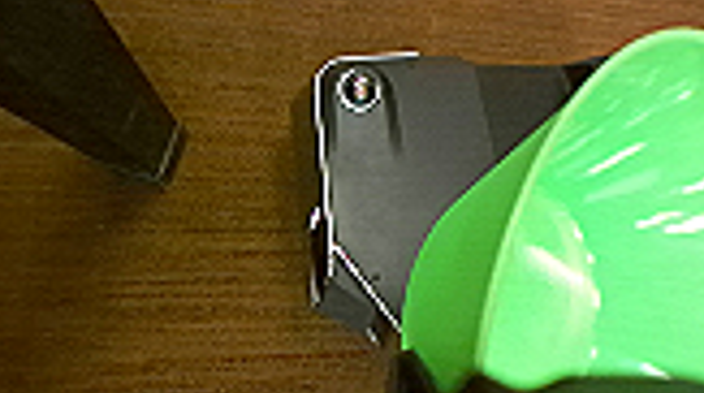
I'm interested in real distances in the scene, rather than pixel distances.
(1) How long would a straight line from pixel (330,334) to pixel (252,300) be?
Solution: ~15.5 cm
(2) Find the depth of pixel (472,351).
Solution: ~14.5 cm
(3) Distance of pixel (330,334) from the lens?
Solution: ~71.8 cm
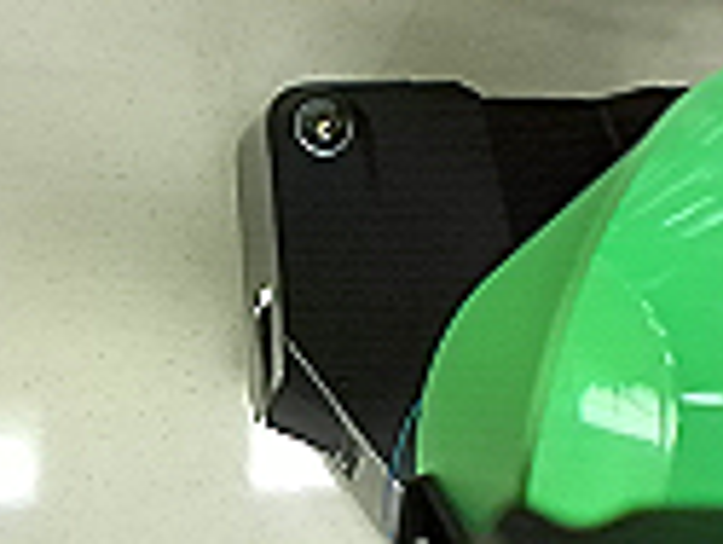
(4) How long would a straight line from pixel (511,384) to pixel (535,512) be?
Solution: ~3.7 cm
(5) Find the depth of pixel (511,384).
Solution: ~12.1 cm
(6) Distance of pixel (37,517) from the lens?
Solution: ~66.3 cm
